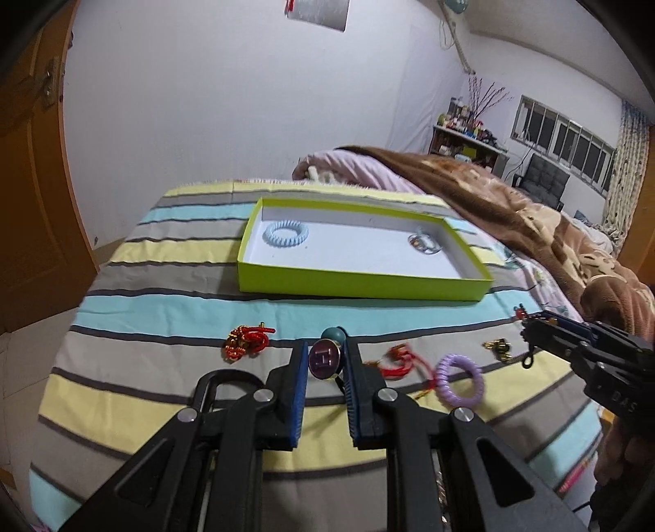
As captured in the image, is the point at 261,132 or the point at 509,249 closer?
the point at 509,249

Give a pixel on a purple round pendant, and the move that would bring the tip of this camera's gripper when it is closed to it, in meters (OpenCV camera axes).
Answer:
(324, 358), offset (0.001, 0.000, -0.022)

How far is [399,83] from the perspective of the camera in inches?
54.55

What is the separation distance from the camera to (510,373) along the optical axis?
0.187 meters

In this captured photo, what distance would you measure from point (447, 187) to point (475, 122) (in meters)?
2.135

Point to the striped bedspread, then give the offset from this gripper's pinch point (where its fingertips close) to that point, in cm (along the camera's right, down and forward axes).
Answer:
(164, 311), offset (-14.2, -0.7, 6.2)

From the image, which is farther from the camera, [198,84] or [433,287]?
[198,84]

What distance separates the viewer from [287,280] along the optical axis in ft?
0.714

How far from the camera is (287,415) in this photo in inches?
2.67

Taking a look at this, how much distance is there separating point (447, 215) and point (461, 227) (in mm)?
43

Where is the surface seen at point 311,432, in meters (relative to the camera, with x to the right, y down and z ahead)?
(-0.008, 0.098, 0.141)

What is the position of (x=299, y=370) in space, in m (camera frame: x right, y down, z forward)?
(-0.009, 0.033, 0.090)

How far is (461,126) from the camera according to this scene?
186.9cm

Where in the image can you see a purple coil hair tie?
[459,375]

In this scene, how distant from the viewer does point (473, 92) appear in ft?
5.517

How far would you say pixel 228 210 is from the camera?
1.137 ft

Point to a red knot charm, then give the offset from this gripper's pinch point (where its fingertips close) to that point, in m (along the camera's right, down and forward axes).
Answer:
(246, 342), offset (-0.057, 0.011, 0.046)

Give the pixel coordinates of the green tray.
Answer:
[360,282]

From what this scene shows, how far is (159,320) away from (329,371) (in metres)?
0.166

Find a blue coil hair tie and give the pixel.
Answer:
(285,234)

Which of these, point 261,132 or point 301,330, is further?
point 261,132

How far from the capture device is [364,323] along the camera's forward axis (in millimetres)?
219

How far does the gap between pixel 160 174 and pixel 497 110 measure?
2875 millimetres
